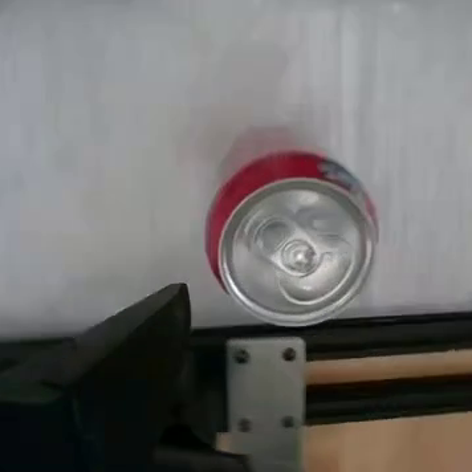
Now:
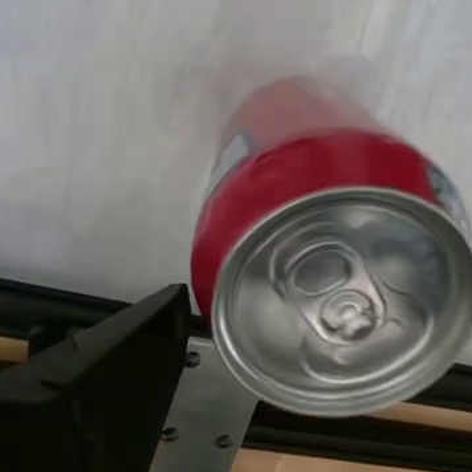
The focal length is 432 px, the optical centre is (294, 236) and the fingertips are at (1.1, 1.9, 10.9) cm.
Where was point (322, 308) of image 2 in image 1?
[282, 255]
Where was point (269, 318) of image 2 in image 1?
[257, 272]
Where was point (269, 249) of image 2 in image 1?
[242, 231]
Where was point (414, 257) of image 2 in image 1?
[329, 214]
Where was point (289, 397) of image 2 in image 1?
[285, 321]
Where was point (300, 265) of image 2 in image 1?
[261, 235]
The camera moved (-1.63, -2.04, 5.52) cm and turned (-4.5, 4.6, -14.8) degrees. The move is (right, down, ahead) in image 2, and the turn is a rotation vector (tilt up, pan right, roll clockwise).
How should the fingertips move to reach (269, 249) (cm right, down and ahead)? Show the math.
Match in image 1: (242, 231)
Lens distortion: small
Without the rotation = (242, 231) rotated by (4.5, -4.6, 14.8) degrees = (214, 179)
Parallax in y = 179 − 249 = -70 px
Pixels from centre = 179 − 236 = -57 px
Depth = (focal length × move down − pixels from centre × move ahead) / parallax = (432 × (-2.04) − (-57) × 5.52) / (-70) = (-881.28 − (-314.64)) / (-70) = -566.64 / (-70) = 8.1 cm
Right of the camera = (x − centre x) × depth / focal length = (269 − 294) × 8.1 / 432 = -0.5 cm
Down from the camera = (y − centre y) × depth / focal length = (249 − 236) × 8.1 / 432 = 0.2 cm
From the fingertips = (right, down, depth) − fingertips = (-0.5, 0.2, 8.1) − (1.1, 1.9, 10.9) = (-1.6, -1.7, -2.8) cm
Between the fingers? no
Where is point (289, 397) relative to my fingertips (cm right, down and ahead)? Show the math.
Match in image 1: (285, 321)
Lens distortion: small
Without the rotation = (285, 321) rotated by (4.5, -4.6, 14.8) degrees = (234, 278)
Parallax in y = 278 − 397 = -119 px
Pixels from centre = 278 − 236 = 42 px
Depth = (focal length × move down − pixels from centre × move ahead) / parallax = (432 × (-2.04) − 42 × 5.52) / (-119) = (-881.28 − 231.84) / (-119) = -1113.12 / (-119) = 9.4 cm
Right of the camera = (x − centre x) × depth / focal length = (289 − 294) × 9.4 / 432 = -0.1 cm
Down from the camera = (y − centre y) × depth / focal length = (397 − 236) × 9.4 / 432 = 3.5 cm
From the fingertips = (right, down, depth) − fingertips = (-0.1, 3.5, 9.4) − (1.1, 1.9, 10.9) = (-1.2, 1.6, -1.5) cm
Between the fingers? yes
